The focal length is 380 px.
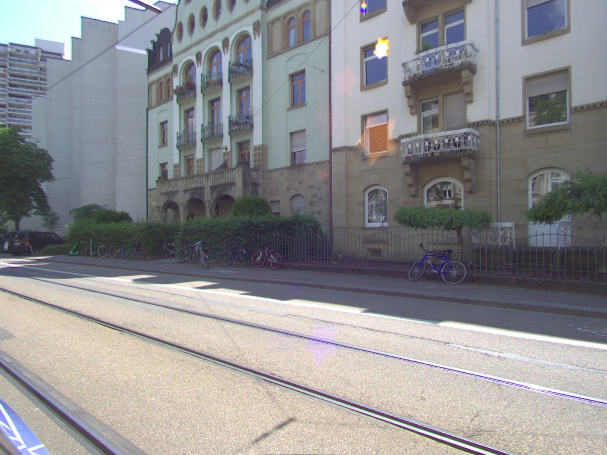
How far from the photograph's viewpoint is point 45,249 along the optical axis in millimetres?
30314

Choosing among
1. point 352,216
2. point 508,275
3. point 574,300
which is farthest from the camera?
point 352,216

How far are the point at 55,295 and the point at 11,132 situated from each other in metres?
39.8

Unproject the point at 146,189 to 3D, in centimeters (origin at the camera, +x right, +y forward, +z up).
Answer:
(-1378, 3329, 329)

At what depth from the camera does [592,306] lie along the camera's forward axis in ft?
23.8

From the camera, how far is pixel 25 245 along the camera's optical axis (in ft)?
99.2

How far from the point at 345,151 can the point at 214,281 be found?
1069 centimetres

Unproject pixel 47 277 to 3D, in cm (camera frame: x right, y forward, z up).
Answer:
(-919, 1363, -175)

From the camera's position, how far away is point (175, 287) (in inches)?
414

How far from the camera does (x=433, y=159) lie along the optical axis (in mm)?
15657

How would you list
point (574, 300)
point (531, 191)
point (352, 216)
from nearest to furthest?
point (574, 300) < point (531, 191) < point (352, 216)

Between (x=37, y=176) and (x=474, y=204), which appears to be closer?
(x=474, y=204)

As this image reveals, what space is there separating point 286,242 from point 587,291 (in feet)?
37.5

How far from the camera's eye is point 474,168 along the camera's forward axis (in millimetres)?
15513

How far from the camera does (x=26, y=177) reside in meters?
37.7

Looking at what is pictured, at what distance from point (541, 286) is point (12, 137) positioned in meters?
48.1

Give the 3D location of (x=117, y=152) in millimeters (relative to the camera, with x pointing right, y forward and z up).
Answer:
(-18566, 37809, 7304)

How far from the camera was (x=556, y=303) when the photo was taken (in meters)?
7.49

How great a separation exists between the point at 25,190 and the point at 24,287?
35934 millimetres

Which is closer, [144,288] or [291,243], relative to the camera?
[144,288]

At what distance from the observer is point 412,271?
11.2 m

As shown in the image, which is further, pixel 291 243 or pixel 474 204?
pixel 291 243

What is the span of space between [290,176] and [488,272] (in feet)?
45.3
